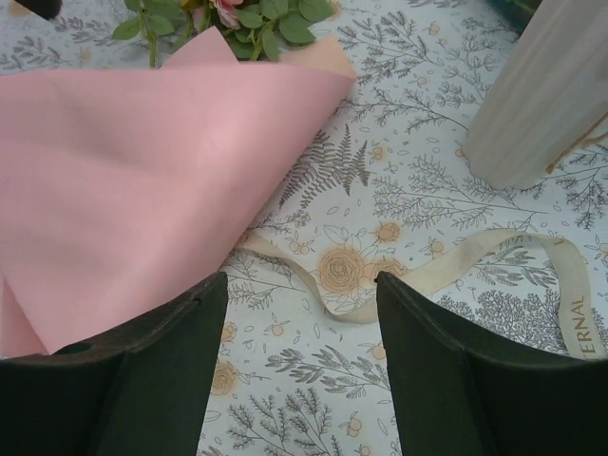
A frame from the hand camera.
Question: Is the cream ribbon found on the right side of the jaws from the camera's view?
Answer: Yep.

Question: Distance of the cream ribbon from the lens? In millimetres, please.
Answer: 326 mm.

